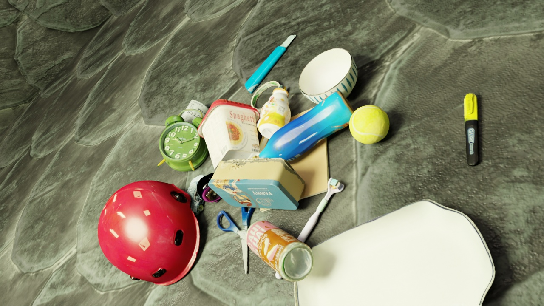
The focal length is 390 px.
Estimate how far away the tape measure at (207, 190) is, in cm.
82.6
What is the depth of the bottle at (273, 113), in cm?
81.2
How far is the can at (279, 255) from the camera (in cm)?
61.1
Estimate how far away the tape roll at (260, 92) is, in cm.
91.9
